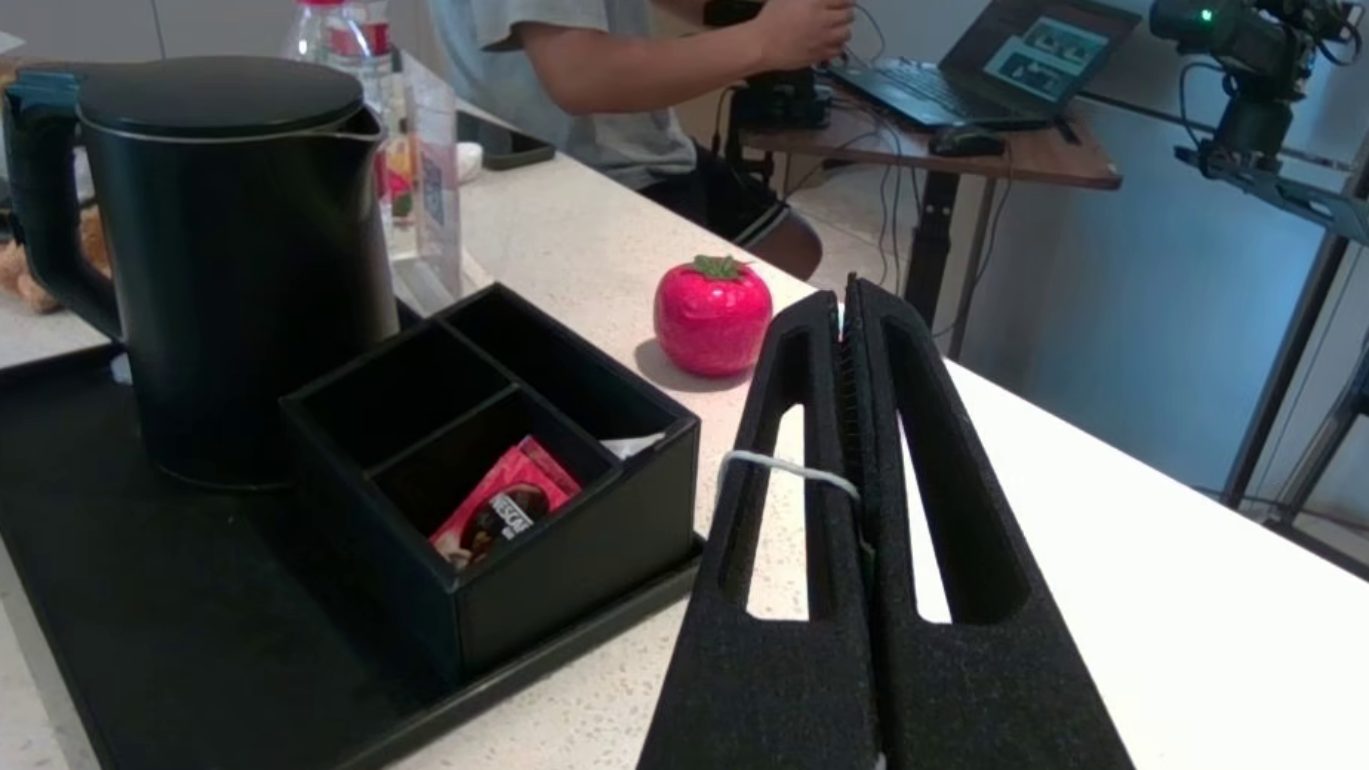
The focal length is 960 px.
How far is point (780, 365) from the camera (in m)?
0.113
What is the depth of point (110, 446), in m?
0.498
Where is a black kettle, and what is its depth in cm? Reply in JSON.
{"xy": [236, 249], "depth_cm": 42.2}
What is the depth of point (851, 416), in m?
0.103
